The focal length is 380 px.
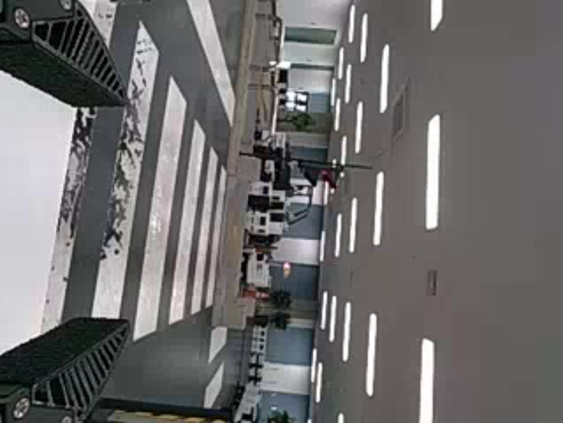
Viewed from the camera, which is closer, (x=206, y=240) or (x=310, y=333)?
(x=206, y=240)

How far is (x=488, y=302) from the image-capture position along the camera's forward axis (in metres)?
2.946

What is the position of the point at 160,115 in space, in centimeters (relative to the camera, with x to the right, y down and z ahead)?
(-100.8, -80.2, 314.8)

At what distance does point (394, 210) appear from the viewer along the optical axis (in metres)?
5.680

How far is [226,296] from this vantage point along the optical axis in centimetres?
690.6

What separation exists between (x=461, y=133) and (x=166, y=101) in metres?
2.756

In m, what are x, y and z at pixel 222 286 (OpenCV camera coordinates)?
(-1.032, 1.304, 6.637)

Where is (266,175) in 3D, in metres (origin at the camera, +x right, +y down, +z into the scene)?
(-0.373, -0.881, 9.336)

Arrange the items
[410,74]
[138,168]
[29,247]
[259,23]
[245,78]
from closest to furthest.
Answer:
[29,247], [138,168], [410,74], [245,78], [259,23]

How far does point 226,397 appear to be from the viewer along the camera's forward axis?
29.668 feet

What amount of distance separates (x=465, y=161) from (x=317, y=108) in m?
8.897

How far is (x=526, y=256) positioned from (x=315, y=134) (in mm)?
9858

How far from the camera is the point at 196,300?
506.2 cm

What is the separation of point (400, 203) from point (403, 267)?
92.1 cm

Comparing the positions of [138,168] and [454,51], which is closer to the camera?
[138,168]

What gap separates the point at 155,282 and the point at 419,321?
2898 mm

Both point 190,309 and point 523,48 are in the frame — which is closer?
point 523,48

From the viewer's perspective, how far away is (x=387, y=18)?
7.299m

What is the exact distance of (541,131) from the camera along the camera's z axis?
8.260 feet

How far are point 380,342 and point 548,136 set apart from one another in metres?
4.146

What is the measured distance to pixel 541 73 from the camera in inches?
101.63

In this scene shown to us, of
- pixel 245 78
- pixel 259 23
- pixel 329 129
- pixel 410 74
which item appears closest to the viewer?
pixel 410 74

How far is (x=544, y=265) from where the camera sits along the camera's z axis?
2.358m
